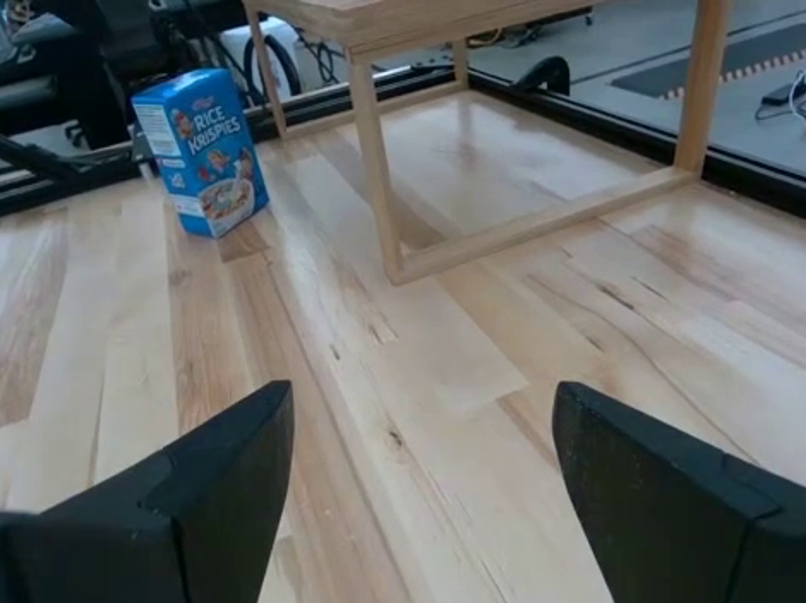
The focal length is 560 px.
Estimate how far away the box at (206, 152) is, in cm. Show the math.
Physical span ≈ 12.8 cm
Edges: (176, 79), (236, 225)
Apparent span = sqrt((236 - 176)^2 + (225 - 79)^2) = 158 px
Distance = focal length * physical span / apparent span = 560 * 12.8 / 158 = 45.4 cm
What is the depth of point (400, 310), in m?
0.35
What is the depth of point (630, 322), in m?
0.30
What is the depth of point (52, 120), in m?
1.02
